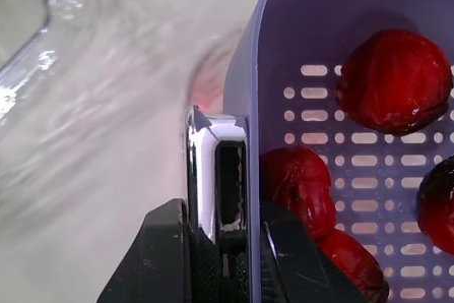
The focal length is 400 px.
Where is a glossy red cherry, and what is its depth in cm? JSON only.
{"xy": [394, 85], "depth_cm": 11.5}
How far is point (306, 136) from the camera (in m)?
0.135
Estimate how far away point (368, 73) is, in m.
0.120
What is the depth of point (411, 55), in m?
0.113
